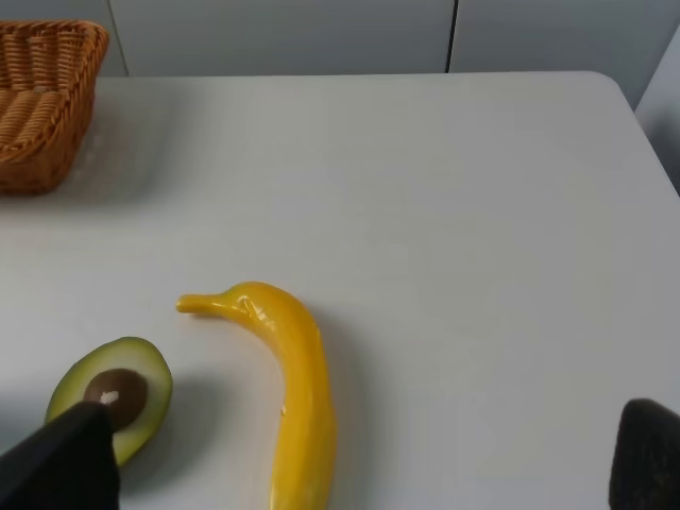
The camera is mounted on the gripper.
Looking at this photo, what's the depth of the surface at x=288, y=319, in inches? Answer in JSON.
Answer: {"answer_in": 16.4}
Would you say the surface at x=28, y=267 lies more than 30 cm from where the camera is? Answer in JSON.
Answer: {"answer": true}
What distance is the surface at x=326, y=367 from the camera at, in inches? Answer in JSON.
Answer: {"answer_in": 15.9}
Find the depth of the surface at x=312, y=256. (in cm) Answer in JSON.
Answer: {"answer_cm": 50.1}
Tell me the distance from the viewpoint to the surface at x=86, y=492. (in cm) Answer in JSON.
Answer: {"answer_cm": 10.6}
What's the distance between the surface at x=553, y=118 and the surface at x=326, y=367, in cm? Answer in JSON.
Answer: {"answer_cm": 36.2}
